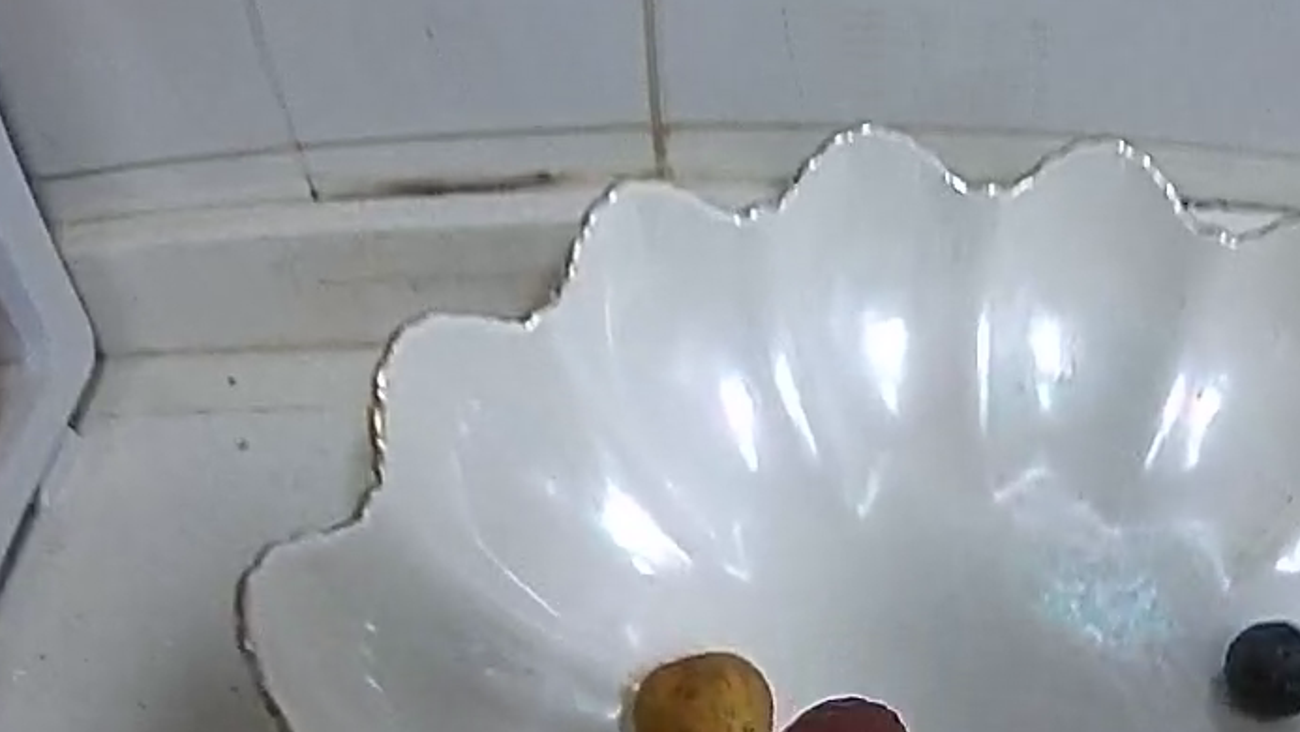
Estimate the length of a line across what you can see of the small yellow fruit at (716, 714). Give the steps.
True span ~ 2.8 cm
Endpoints: (631, 714), (773, 714)
Span in the image = 773 - 631 = 142 px
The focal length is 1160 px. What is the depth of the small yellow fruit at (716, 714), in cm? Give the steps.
Distance from the camera = focal length * true span / span in the image = 1160 * 2.8 / 142 = 22.9 cm
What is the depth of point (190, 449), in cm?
29.9
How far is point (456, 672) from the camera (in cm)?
20.9
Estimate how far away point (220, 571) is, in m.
0.272
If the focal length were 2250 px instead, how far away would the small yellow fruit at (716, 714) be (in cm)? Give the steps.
Distance from the camera = focal length * true span / span in the image = 2250 * 2.8 / 142 = 44.4 cm
